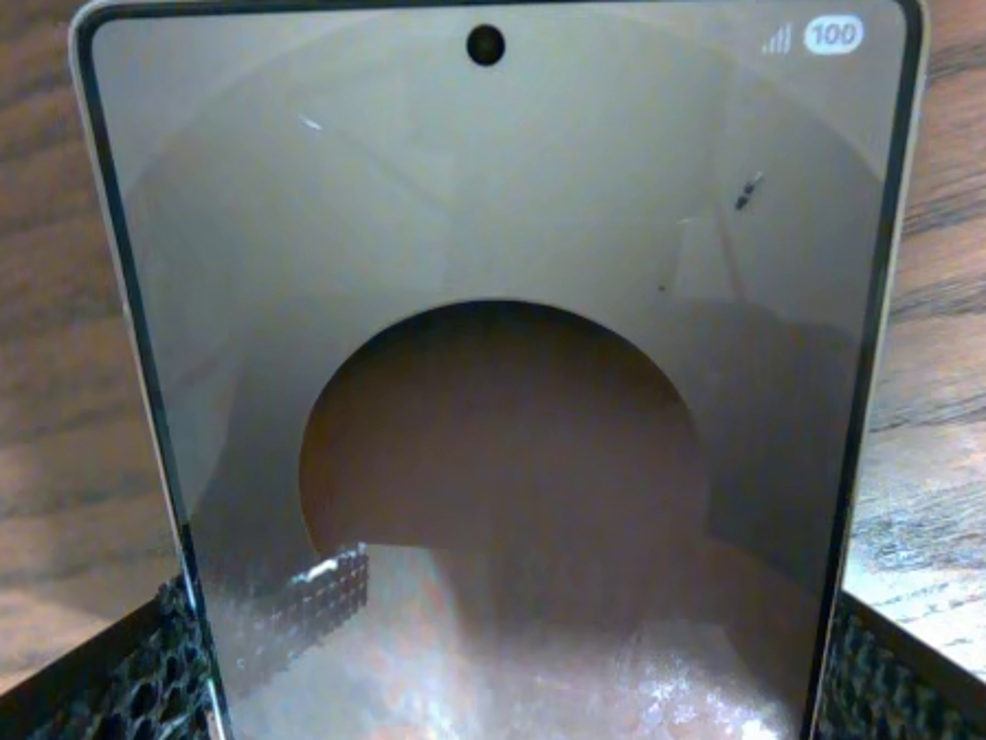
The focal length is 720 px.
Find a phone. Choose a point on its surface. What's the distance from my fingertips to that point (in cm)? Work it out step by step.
Where the fingertips would meet: at (507, 635), depth: about 9.5 cm
Phone: at (501, 216), depth: about 6.7 cm
Ahead = object depth - fingertip depth = 6.7 - 9.5 = -2.8 cm
Right of the fingertips: about 0.0 cm
Down from the fingertips: about -4.9 cm
Distance = sqrt(ahead^2 + right^2 + down^2) = sqrt((-2.8)^2 + 0.0^2 + (-4.9)^2) = 5.6 cm
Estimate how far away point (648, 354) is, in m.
0.071
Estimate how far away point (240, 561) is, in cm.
8.0
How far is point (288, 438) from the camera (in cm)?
7.5
